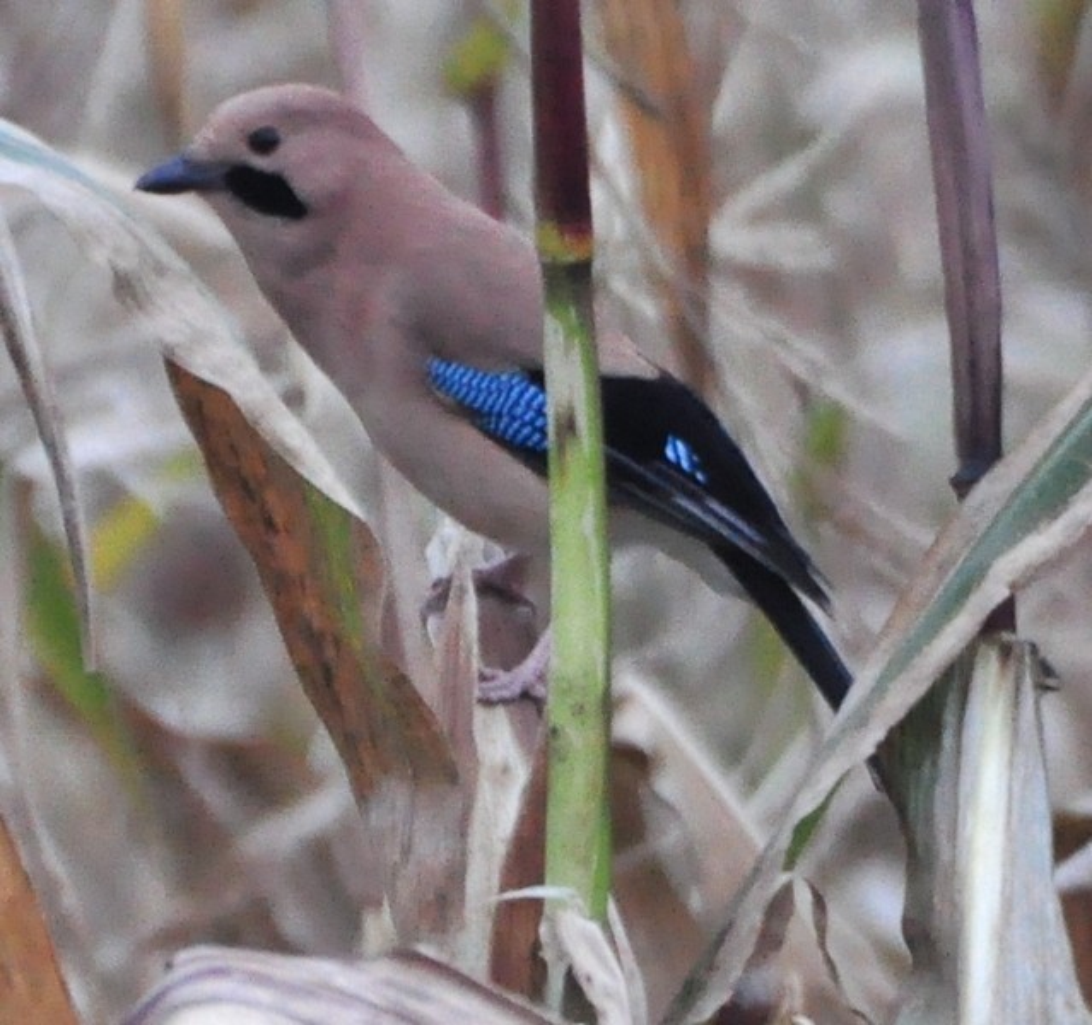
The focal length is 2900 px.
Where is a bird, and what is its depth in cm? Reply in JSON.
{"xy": [479, 361], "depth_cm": 101.6}
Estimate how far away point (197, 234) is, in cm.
104.4
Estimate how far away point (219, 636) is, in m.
1.207
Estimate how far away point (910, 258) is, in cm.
120.9
